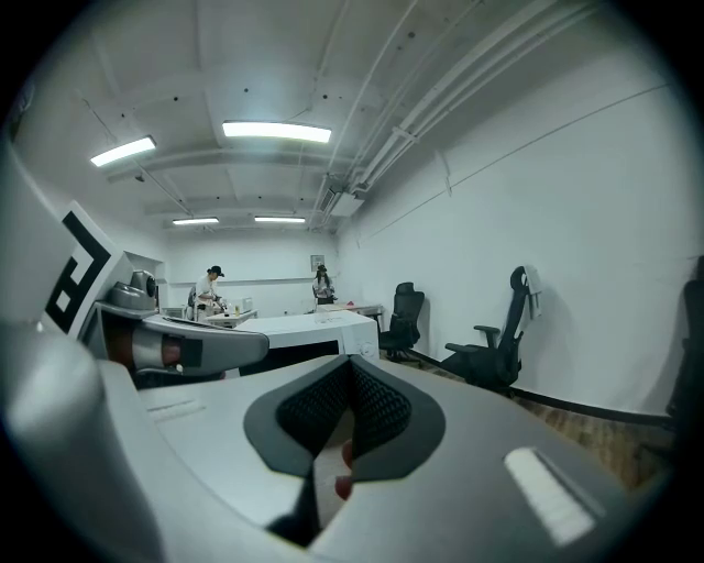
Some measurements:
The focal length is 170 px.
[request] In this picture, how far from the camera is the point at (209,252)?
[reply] 14.3 feet.
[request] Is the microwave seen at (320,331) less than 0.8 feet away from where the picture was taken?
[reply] No.
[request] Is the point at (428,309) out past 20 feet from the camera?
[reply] No.
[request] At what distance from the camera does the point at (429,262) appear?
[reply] 6.8 feet.
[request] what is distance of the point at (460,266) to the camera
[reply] 5.4 feet.
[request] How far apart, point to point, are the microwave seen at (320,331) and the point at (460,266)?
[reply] 5.8 feet.
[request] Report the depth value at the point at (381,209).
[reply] 10.2 feet.
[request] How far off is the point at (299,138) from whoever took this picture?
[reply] 5.0 feet.
